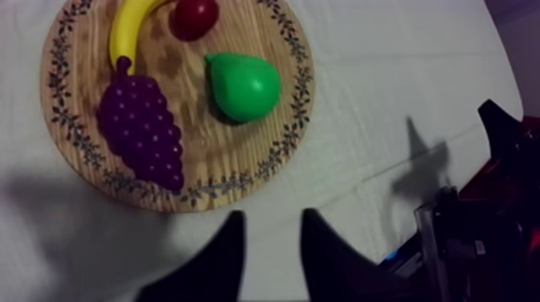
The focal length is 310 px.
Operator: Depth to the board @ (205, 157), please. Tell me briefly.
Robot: Around 33.0 cm.
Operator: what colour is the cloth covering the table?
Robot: The tablecloth is white.
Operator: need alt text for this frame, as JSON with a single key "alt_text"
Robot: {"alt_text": "Toy fruit on a round wooden board with a leafy border, seen from above with dark gripper fingers at the bottom edge"}
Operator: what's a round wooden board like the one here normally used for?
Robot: Serving or cutting food
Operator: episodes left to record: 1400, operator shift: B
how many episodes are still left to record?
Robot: 1400 episodes
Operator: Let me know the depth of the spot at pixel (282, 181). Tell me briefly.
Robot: Roughly 37.2 cm.
